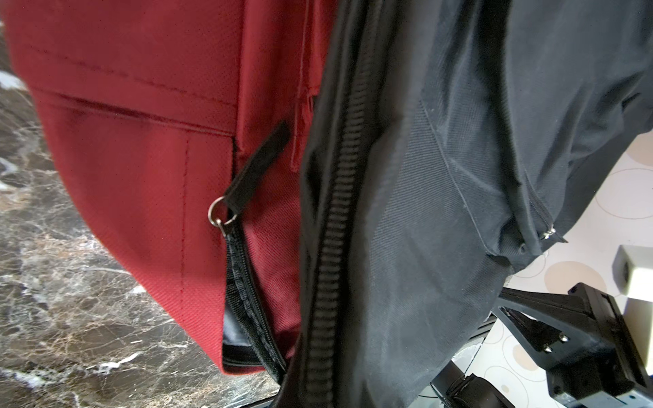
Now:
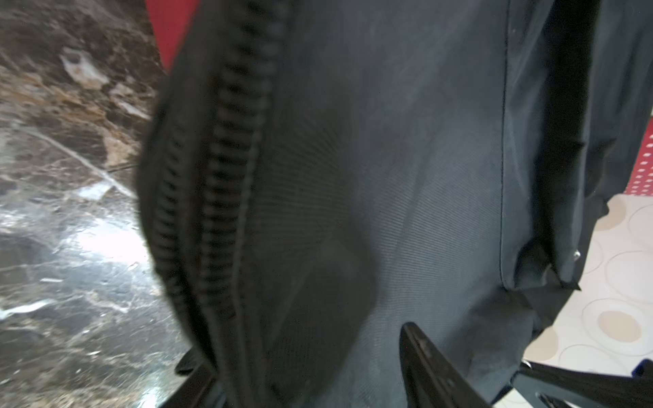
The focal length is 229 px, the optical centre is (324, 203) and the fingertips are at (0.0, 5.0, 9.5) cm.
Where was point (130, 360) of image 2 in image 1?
[198, 371]
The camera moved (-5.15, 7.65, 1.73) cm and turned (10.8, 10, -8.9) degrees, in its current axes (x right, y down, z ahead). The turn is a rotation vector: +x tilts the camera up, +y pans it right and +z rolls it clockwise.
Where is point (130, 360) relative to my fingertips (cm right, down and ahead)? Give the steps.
Same point in image 1: (198, 371)
Lens distortion: small, but non-square pixels can throw off triangulation
Estimated depth ≈ 16.1 cm
Right of the camera ≈ -13.7 cm
Down from the camera ≈ 10.4 cm
Offset = (right, down, depth) − fingertips = (-13.7, 10.4, 16.1) − (0.0, 5.0, 9.5) = (-13.7, 5.4, 6.6) cm
Between the fingers? no
